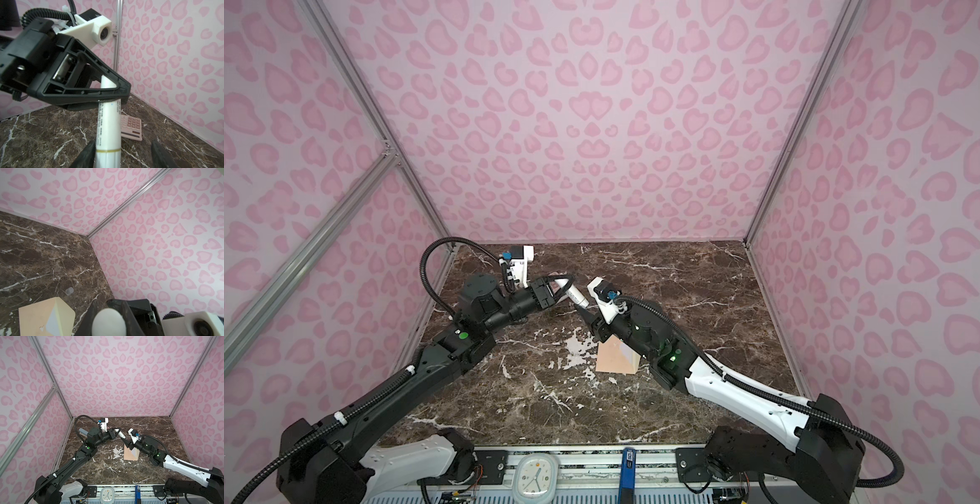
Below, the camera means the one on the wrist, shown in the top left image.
Prompt: how far forward must the claw go to be level with the pink calculator at (132, 127)
Response: For the fingertips to be even with the pink calculator at (132, 127), the arm must advance 24.6 centimetres.

Prompt: The pink calculator at (132, 127) left of the gripper?
Response: no

